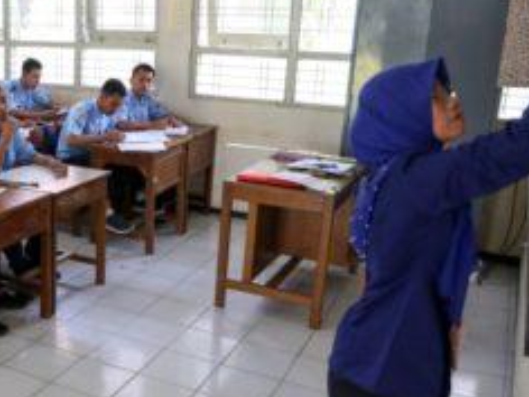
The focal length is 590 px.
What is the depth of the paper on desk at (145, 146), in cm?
399.8
